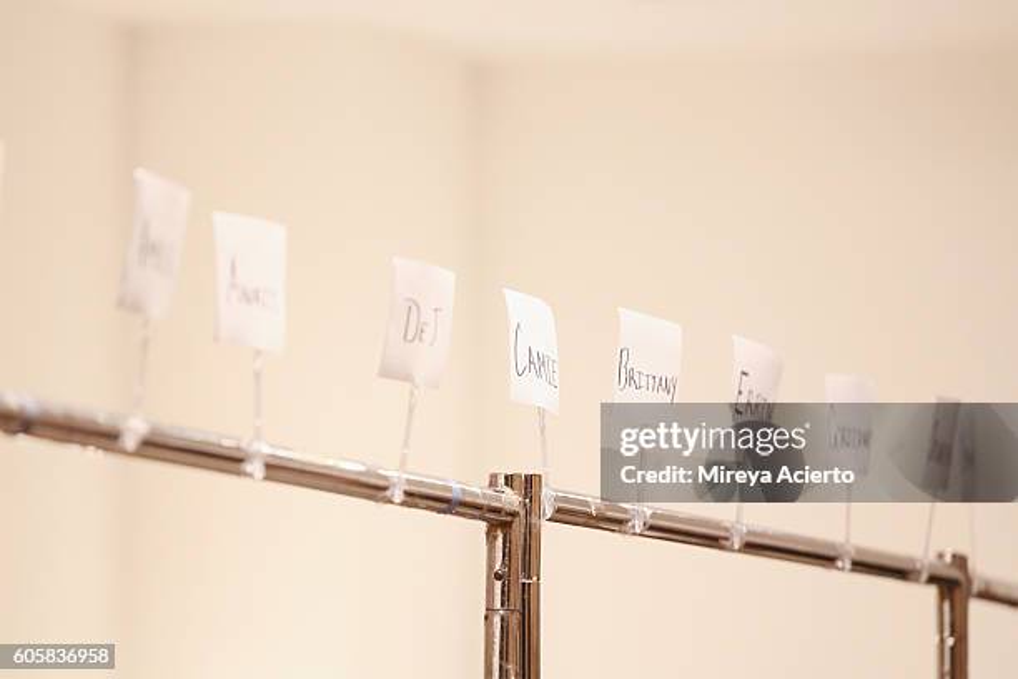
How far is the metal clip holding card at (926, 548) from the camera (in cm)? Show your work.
Opposite edges: (933, 502), (922, 583)
Real size ≈ 8.2 cm
Size in pixels = √((933 - 922)² + (583 - 502)²) = 82 px
Focal length ≈ 2790 px
Depth = focal length · real size / size in pixels = 2790 · 8.2 / 82 = 279.0 cm
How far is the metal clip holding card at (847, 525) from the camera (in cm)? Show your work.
Opposite edges: (849, 487), (843, 571)
Real size ≈ 8.0 cm
Size in pixels = √((849 - 843)² + (571 - 487)²) = 84 px
Depth = focal length · real size / size in pixels = 2790 · 8.0 / 84 = 265.7 cm
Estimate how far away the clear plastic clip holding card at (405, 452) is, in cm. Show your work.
Opposite edges: (412, 384), (394, 504)
Real size ≈ 9.0 cm
Size in pixels = √((412 - 394)² + (504 - 384)²) = 121 px
Depth = focal length · real size / size in pixels = 2790 · 9.0 / 121 = 207.5 cm
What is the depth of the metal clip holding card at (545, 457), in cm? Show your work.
Opposite edges: (543, 408), (548, 519)
Real size ≈ 9.0 cm
Size in pixels = √((548 - 543)² + (519 - 408)²) = 111 px
Depth = focal length · real size / size in pixels = 2790 · 9.0 / 111 = 226.2 cm
